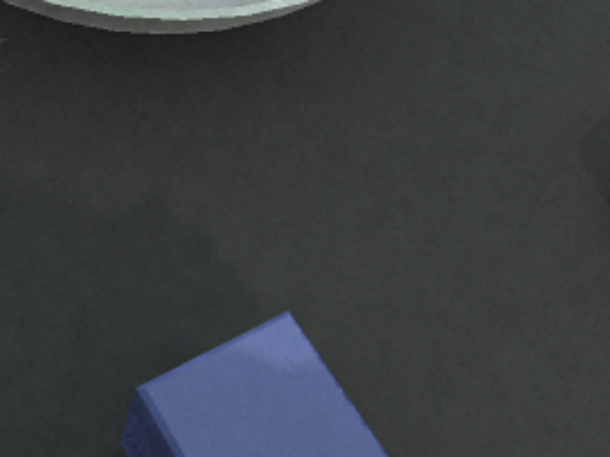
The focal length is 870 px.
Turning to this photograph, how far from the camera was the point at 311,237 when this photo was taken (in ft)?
0.769

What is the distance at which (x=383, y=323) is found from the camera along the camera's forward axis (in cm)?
22.7

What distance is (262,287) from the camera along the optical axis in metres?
0.222

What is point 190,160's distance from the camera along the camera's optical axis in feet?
0.776

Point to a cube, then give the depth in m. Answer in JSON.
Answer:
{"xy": [248, 449], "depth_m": 0.162}

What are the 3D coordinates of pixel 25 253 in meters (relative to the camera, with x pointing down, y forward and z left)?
(0.006, 0.209, 0.069)

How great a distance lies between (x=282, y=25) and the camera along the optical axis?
0.273m

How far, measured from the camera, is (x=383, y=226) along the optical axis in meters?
0.243

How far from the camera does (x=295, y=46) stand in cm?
27.0

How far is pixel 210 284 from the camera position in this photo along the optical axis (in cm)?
21.9

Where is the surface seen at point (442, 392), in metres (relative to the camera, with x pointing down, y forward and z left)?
(0.040, 0.221, -0.032)
